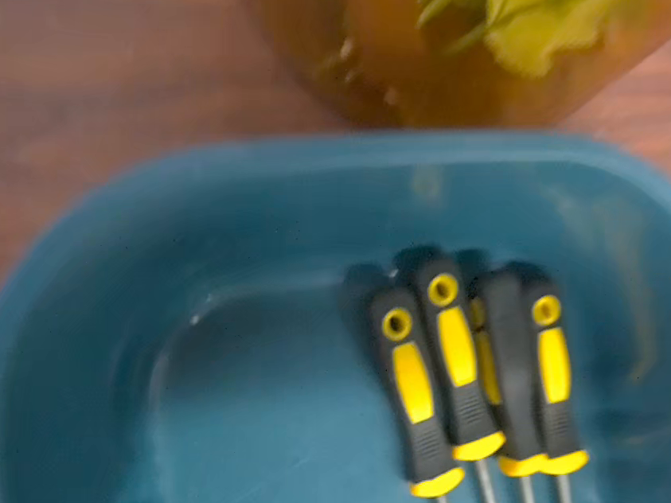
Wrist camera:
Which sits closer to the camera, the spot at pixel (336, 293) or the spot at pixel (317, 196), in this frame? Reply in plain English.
Looks like the spot at pixel (317, 196).
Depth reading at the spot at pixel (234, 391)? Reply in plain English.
Close to 16.4 cm.
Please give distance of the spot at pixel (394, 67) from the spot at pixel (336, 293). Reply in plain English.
About 6.6 cm apart.
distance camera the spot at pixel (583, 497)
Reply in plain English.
I'd estimate 16.4 cm.
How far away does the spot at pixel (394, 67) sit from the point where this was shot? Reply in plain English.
Close to 16.8 cm.
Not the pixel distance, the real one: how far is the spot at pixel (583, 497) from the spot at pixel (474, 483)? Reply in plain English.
Straight line: 3.9 cm.
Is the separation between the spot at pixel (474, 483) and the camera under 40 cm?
Yep.
